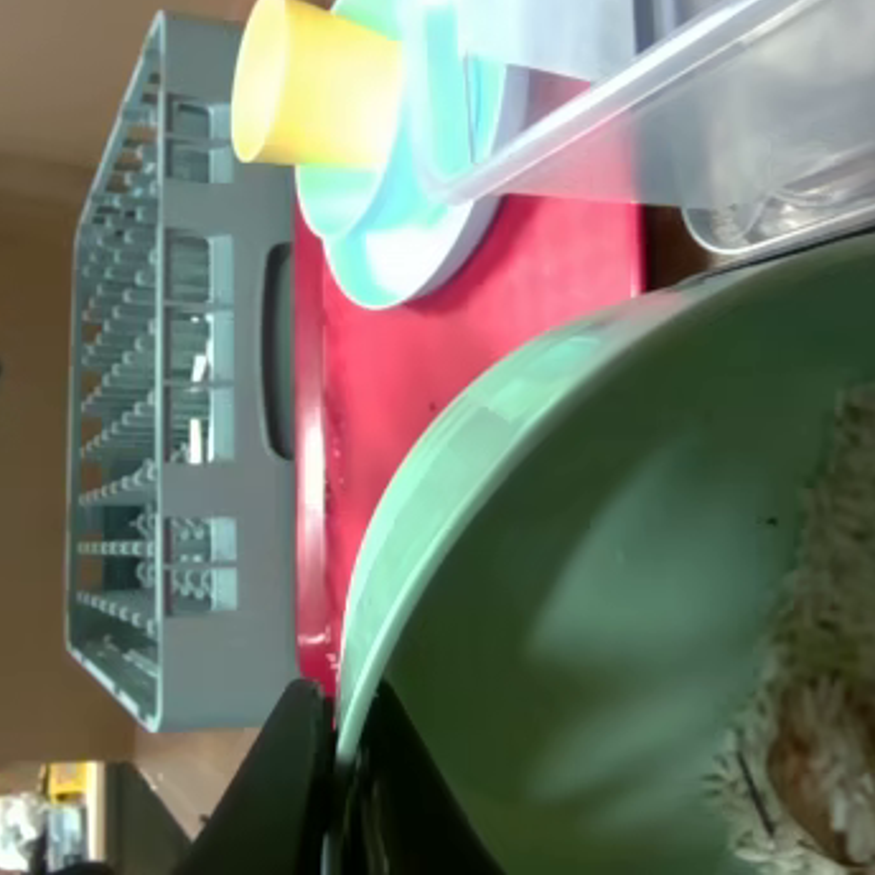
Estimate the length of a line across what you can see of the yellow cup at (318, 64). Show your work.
Real size ~ 6.5 cm
Edges: (311, 163), (322, 11)
Size in pixels = sqrt((322 - 311)**2 + (163 - 11)**2) = 152 px
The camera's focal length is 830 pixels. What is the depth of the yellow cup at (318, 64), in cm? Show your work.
Depth = focal length * real size / size in pixels = 830 * 6.5 / 152 = 35.5 cm
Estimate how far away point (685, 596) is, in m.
0.137
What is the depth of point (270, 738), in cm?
7.6
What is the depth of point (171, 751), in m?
0.855
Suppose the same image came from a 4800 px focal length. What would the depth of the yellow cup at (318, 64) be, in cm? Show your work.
Depth = focal length * real size / size in pixels = 4800 * 6.5 / 152 = 205.3 cm
